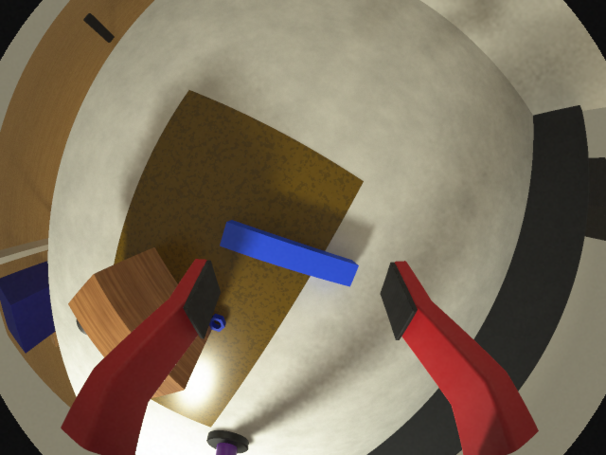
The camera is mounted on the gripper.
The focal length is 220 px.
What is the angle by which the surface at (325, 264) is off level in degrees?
0 degrees

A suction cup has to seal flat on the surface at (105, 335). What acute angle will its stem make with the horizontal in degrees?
90 degrees

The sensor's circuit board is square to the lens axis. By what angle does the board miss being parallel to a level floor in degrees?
10 degrees

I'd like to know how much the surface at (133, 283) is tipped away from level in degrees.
90 degrees

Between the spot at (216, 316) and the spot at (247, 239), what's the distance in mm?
113 mm

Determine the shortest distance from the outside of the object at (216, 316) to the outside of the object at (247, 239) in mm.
94 mm

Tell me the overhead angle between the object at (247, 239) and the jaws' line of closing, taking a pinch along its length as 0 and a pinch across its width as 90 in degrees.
19 degrees

